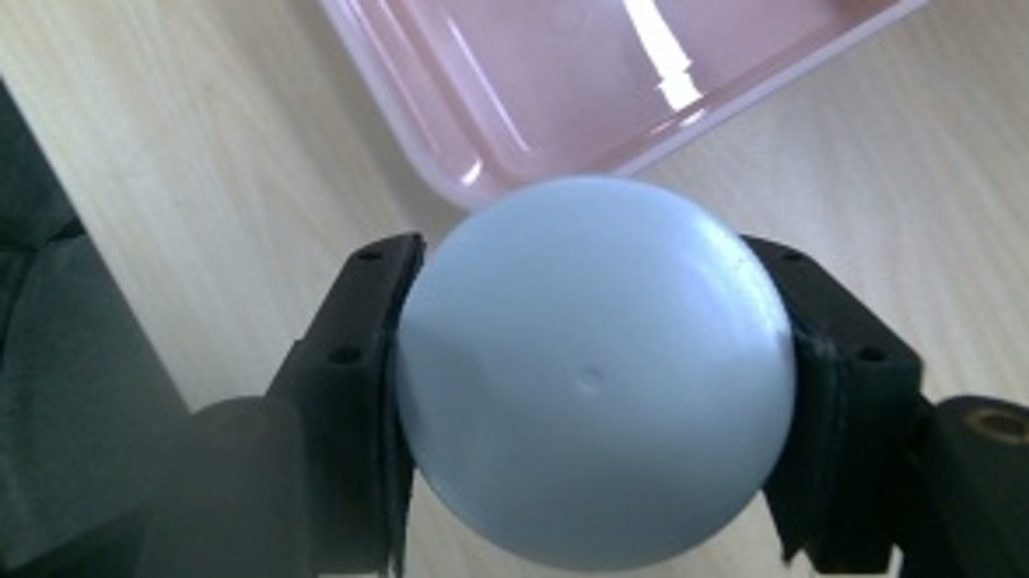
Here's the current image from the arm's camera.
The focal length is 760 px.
[request] I'm about to grab the smooth pale blue-white ball. How wide is it?
[1] 8 cm
[2] 4 cm
[reply] 2
